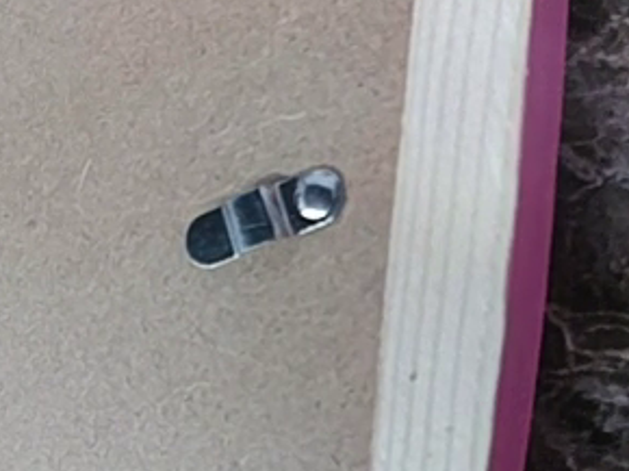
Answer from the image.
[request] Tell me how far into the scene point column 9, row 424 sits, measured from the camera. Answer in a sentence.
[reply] The depth is 13.4 cm.
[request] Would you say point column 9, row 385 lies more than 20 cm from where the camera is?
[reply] no
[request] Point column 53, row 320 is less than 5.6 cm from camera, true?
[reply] no
